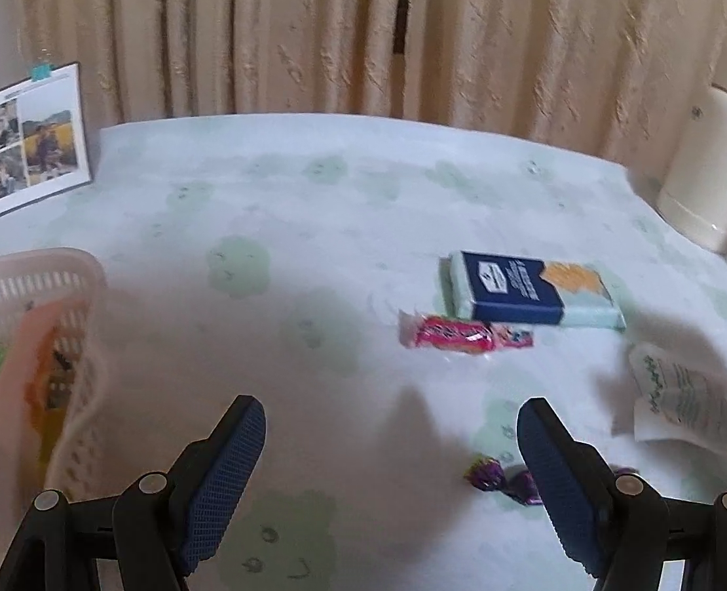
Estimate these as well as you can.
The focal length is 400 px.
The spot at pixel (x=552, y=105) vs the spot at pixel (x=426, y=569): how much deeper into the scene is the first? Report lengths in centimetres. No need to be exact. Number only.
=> 63
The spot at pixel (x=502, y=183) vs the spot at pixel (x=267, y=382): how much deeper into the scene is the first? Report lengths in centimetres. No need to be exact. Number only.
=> 19
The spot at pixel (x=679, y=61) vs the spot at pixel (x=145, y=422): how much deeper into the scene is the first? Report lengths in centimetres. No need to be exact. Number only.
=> 46
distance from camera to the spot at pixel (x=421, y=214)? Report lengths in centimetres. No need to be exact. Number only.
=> 33
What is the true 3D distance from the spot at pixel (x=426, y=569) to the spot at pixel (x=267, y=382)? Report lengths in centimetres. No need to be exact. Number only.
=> 12
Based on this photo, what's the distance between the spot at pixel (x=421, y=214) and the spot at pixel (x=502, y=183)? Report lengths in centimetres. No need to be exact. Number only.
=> 12
